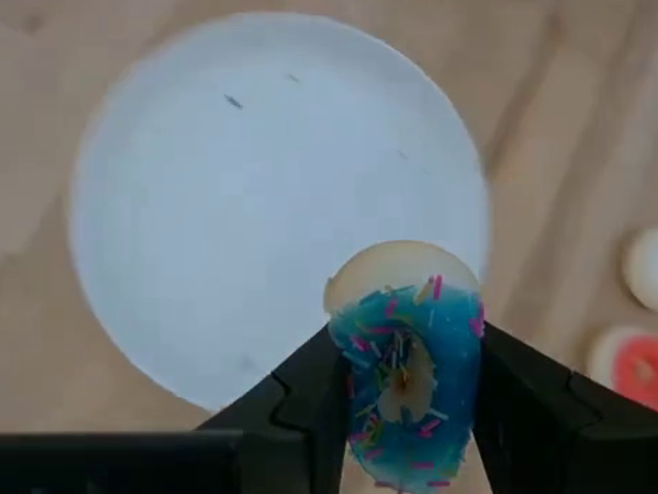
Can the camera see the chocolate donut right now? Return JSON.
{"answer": false}
